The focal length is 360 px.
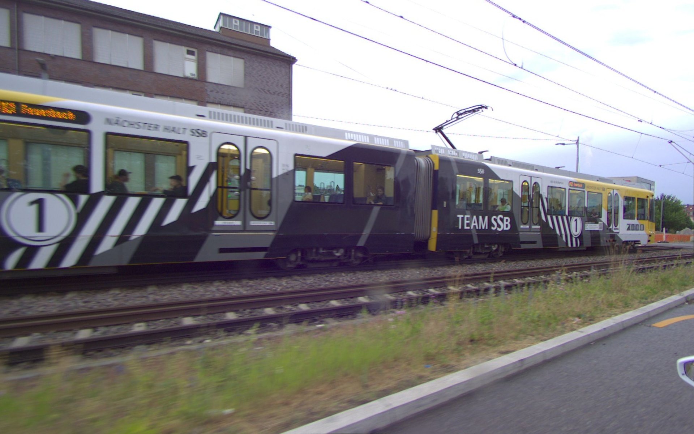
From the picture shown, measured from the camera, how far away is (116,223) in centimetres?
691

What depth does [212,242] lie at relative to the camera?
782 centimetres

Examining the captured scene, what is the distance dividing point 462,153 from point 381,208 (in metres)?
4.24

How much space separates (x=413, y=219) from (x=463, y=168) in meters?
2.54

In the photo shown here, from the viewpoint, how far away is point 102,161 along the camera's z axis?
6.81 metres

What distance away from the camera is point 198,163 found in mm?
7647

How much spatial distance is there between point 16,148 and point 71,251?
337cm

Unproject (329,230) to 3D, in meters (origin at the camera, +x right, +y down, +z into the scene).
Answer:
(-0.51, 0.27, 9.30)

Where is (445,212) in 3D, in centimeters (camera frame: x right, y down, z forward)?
(312, -22, 1161)

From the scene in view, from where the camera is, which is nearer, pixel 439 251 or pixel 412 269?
pixel 412 269

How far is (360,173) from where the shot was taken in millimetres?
12049

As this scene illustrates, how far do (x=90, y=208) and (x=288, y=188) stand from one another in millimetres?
3968

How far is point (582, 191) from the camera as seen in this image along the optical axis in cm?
1653

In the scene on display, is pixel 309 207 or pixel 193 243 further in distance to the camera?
pixel 309 207

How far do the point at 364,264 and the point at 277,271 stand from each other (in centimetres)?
267

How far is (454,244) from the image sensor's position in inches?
466

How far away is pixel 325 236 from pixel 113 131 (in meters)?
5.04

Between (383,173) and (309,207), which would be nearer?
(309,207)

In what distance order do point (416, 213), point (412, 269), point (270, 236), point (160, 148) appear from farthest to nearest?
point (416, 213) > point (412, 269) > point (160, 148) > point (270, 236)

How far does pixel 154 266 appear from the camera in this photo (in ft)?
29.6

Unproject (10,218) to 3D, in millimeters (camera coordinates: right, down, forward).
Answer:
(-5812, -17, 6095)

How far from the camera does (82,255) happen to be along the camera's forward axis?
264 inches

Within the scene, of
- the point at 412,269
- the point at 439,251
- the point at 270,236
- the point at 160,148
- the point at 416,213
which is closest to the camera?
the point at 270,236
